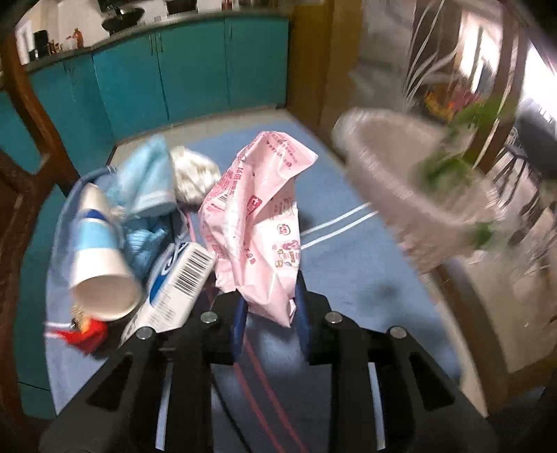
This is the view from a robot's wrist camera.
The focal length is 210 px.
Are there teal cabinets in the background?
Yes, there are.
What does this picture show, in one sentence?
A gripper is holding a crumpled pink item over a blue surface with other items piled nearby.
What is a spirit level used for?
It is used to check whether a surface is perfectly horizontal or vertical.
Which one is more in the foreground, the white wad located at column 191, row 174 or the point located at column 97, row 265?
The point located at column 97, row 265.
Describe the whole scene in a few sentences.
A black gripper holds a crumpled pink item above a blue surface. Several items, including a blue and white rounded one and a white one with a barcode, are piled on the left, and a pale round container is on the right. Teal cabinets stand in the background.
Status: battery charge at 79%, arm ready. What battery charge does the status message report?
79%
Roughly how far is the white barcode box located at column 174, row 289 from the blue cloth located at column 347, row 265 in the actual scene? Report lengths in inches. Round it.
Roughly 6 inches.
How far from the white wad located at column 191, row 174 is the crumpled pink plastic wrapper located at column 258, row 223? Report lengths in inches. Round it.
Roughly 5 inches.
